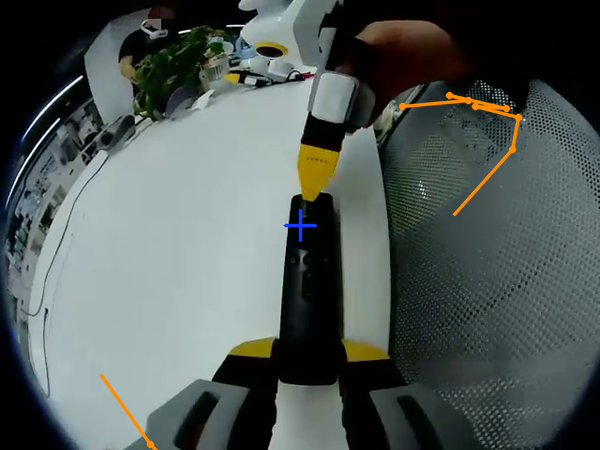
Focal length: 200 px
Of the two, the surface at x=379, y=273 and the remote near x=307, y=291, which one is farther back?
the surface at x=379, y=273
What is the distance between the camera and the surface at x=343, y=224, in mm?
around 170 mm
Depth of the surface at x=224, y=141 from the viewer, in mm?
around 258 mm
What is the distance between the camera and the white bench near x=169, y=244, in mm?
around 163 mm
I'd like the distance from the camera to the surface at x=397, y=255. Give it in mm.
around 158 mm
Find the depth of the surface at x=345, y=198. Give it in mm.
around 186 mm
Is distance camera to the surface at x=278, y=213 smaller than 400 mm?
yes
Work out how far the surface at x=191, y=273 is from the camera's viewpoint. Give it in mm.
around 147 mm
